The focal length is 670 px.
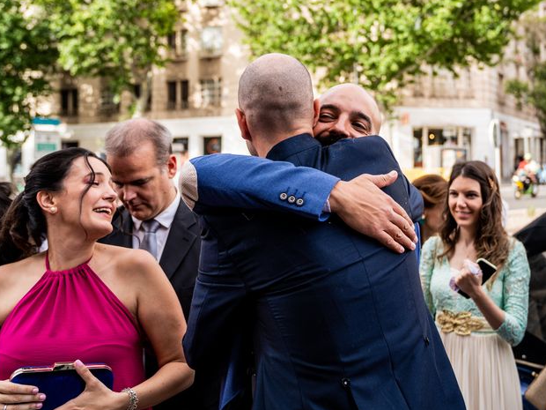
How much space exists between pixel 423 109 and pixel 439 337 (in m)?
35.6

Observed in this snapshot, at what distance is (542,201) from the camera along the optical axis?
27.9 m

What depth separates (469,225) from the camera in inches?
162

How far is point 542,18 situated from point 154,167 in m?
49.8

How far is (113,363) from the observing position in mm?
2526

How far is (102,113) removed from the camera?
38.2m

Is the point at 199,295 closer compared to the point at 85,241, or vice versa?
the point at 199,295

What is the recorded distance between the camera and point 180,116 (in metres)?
36.8

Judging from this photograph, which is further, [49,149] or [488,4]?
[488,4]

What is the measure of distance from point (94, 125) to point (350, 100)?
37975 millimetres

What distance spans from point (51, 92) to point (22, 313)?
35.4 metres

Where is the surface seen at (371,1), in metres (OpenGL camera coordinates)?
(3.87, 8.02, -26.26)

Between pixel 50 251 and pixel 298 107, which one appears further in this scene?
pixel 50 251

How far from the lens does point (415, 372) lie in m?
1.89

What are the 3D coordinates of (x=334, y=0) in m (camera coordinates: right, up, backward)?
(2.55, 8.51, -27.73)

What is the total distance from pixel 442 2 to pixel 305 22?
5.59 m

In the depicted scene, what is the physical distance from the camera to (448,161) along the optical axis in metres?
30.1

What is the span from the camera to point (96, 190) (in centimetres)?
265

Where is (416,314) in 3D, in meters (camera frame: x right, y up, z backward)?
(0.42, -0.32, -1.94)

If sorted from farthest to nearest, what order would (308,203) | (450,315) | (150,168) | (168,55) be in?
(168,55) > (450,315) > (150,168) > (308,203)

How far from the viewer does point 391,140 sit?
34847mm

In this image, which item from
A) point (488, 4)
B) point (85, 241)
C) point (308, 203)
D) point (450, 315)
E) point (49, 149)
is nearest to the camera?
point (308, 203)

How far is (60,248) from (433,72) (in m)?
27.9
